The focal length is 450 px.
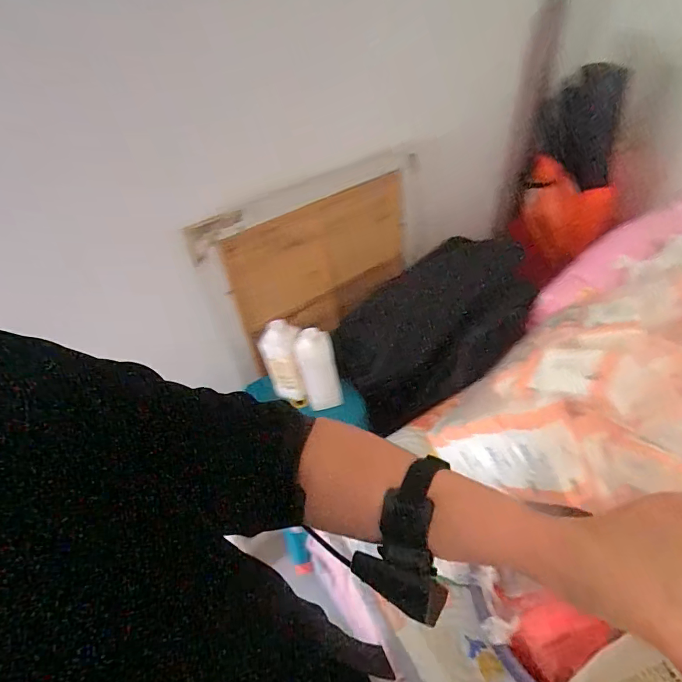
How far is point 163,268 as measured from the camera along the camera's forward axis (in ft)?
3.455

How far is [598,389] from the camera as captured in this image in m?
0.685

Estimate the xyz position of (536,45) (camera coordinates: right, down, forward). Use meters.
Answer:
(0.594, -0.902, 1.371)

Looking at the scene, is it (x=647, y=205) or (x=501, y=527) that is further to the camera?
(x=647, y=205)

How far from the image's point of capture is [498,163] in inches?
56.53

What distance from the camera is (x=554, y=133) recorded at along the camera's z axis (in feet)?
4.549

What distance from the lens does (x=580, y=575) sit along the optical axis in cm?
27.3

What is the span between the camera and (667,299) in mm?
827

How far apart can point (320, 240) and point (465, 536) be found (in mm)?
1102

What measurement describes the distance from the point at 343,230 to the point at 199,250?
1.407 ft

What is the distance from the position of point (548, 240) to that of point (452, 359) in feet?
1.968

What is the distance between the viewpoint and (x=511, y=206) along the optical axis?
151.4 centimetres

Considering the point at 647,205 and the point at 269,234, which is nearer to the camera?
the point at 269,234

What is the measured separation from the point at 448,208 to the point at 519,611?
1.163 meters

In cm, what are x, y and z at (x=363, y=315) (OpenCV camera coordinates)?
(6.2, -7.1, 124.1)

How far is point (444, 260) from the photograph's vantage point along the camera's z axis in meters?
1.331

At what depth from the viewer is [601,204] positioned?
1.414 metres

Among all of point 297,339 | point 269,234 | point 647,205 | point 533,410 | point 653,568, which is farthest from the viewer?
point 647,205

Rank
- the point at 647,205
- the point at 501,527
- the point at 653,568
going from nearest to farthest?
the point at 653,568
the point at 501,527
the point at 647,205

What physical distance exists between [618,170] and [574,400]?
102.9cm

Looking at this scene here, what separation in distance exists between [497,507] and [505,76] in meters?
1.327

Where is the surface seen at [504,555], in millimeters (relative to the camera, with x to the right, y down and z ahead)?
(110, 145, 301)

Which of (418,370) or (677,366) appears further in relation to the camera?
(418,370)
